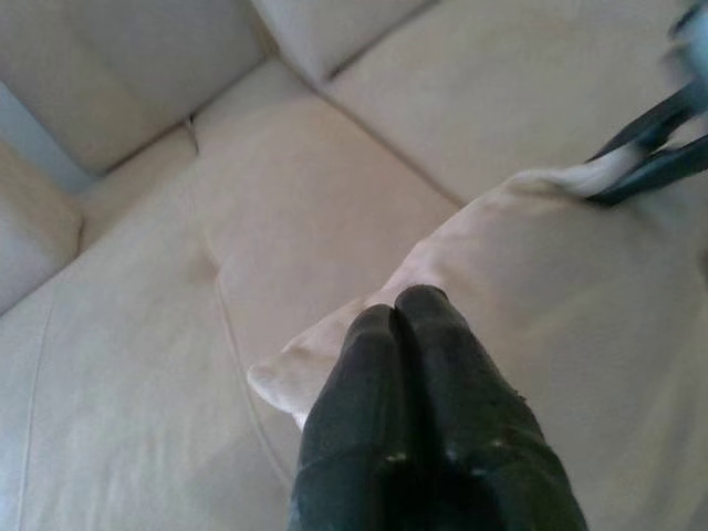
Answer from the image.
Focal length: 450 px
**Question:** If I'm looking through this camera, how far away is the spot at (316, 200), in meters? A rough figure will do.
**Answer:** 0.60 meters

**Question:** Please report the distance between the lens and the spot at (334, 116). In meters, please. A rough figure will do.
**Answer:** 0.80 meters

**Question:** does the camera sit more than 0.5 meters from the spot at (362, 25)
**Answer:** Yes

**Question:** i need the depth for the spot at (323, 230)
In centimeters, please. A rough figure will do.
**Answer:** 55 centimeters

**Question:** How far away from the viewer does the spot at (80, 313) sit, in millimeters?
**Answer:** 681 millimeters

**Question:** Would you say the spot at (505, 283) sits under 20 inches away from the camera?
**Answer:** Yes

